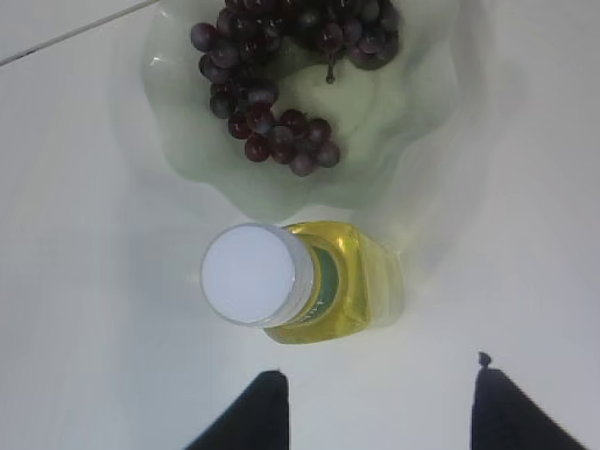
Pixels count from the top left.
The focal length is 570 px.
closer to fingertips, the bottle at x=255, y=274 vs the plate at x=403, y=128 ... The bottle
